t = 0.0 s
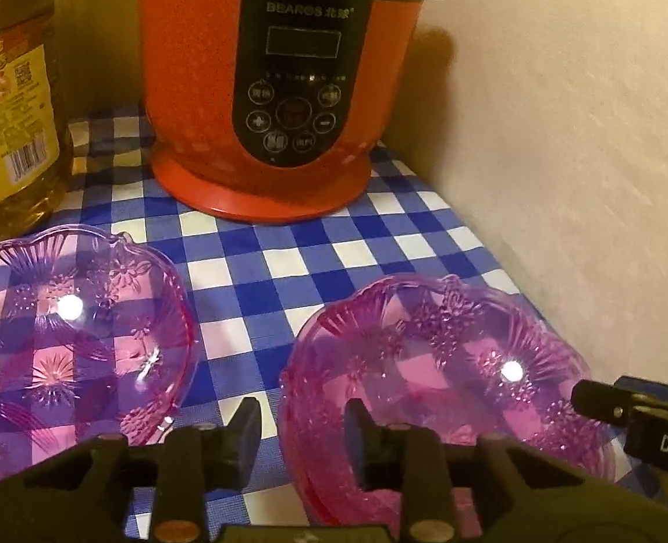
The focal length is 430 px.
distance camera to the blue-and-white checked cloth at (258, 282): 29.3 centimetres.
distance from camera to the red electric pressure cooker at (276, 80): 24.5 centimetres.
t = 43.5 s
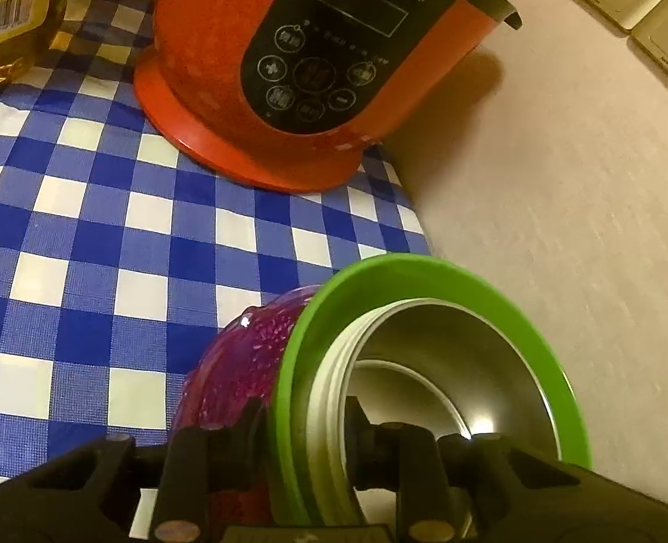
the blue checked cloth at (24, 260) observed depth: 17.7 centimetres.
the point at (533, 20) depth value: 30.2 centimetres.
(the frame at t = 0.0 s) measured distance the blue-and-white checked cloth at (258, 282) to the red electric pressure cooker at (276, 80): 13.4 centimetres.
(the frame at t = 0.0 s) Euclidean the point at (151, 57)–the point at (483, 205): 30.2 centimetres.
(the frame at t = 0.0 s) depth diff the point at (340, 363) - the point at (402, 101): -22.4 centimetres.
